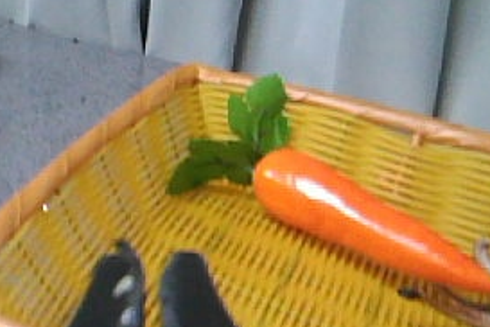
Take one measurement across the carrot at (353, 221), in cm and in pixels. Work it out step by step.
Real size ≈ 13.2 cm
Endpoints: (257, 165), (475, 293)
Apparent size = √((475 − 257)² + (293 − 165)²) = 253 px
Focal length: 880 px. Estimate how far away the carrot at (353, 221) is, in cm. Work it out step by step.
Depth = focal length × real size ÷ apparent size = 880 × 13.2 ÷ 253 = 45.9 cm
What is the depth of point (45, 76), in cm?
69.2
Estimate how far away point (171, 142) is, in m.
0.53
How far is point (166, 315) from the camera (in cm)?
9.4
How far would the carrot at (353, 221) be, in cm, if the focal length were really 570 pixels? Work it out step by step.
Depth = focal length × real size ÷ apparent size = 570 × 13.2 ÷ 253 = 29.7 cm
